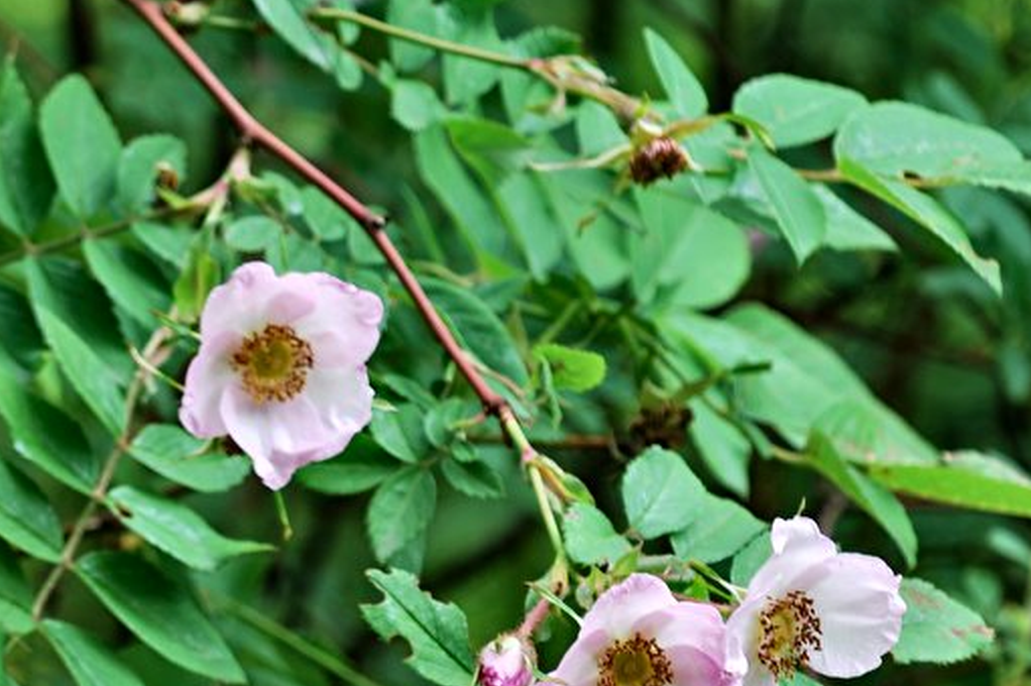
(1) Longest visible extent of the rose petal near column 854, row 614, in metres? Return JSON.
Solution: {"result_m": 0.024}
